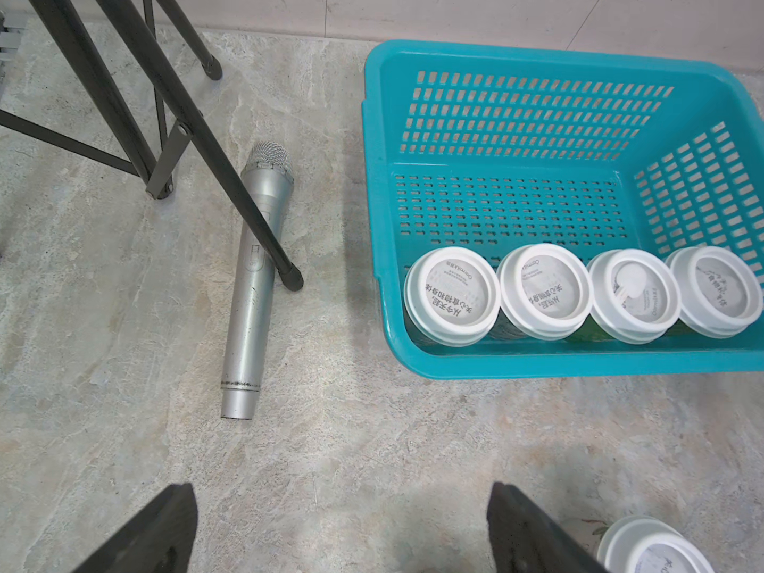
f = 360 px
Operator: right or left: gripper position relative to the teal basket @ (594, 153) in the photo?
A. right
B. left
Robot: B
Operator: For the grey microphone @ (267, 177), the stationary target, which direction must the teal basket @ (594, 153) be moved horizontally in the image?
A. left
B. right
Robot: A
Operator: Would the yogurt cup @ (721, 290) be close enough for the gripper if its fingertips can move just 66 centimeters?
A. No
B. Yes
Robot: B
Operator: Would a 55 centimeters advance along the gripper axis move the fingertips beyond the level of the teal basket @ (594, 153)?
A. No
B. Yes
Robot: B
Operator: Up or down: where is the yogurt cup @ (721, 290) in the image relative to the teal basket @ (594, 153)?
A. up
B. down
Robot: B
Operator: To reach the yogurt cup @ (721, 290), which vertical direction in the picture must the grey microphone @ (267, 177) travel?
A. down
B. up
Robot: A
